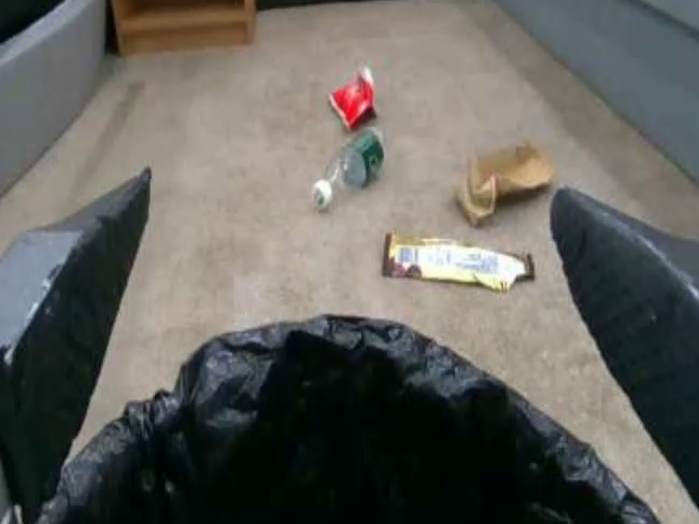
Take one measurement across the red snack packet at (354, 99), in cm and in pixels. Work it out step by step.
True size: about 9.4 cm
Endpoints: (337, 112), (373, 87)
Size in the image = sqrt((373 - 337)^2 + (112 - 87)^2) = 44 px
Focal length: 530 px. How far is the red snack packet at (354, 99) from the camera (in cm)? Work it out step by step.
Distance from the camera = focal length * true size / size in the image = 530 * 9.4 / 44 = 113.2 cm
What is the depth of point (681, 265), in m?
0.094
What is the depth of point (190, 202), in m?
0.933
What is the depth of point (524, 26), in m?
1.548
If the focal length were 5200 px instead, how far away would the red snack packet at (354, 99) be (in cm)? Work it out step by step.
Distance from the camera = focal length * true size / size in the image = 5200 * 9.4 / 44 = 1110.9 cm
